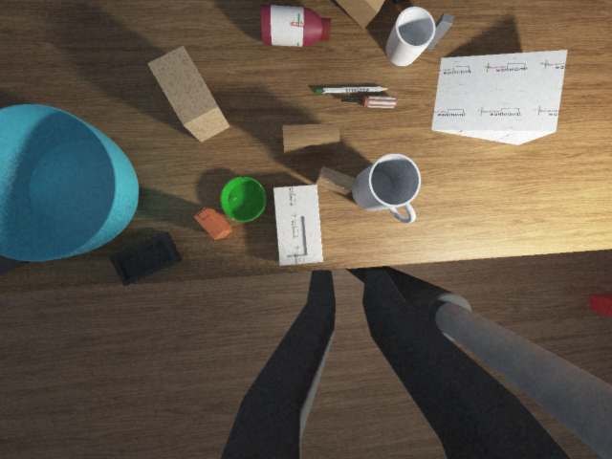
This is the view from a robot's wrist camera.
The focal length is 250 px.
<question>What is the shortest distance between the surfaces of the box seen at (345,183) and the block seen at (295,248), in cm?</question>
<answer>about 0.7 centimetres</answer>
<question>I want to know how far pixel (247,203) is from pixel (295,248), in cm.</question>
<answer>about 11.9 centimetres</answer>
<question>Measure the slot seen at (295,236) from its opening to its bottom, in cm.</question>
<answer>about 0.3 centimetres</answer>
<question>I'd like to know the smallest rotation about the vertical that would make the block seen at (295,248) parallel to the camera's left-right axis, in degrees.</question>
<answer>about 85 deg</answer>
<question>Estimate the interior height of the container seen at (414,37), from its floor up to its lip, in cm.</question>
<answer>about 4.5 centimetres</answer>
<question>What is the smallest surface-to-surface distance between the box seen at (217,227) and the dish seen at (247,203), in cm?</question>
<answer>about 1.2 centimetres</answer>
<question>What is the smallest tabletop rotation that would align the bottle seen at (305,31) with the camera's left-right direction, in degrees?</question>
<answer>about 1 deg</answer>
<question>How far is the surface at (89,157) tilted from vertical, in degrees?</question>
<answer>about 90 deg</answer>
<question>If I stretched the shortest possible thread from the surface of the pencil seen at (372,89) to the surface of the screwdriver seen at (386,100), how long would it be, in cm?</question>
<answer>about 1.1 centimetres</answer>
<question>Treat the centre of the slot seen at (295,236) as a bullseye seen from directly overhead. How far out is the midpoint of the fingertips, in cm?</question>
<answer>about 1.6 centimetres</answer>
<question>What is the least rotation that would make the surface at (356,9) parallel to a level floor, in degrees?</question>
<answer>about 90 deg</answer>
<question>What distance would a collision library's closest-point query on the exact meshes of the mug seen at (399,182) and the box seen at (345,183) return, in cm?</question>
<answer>about 0.7 centimetres</answer>
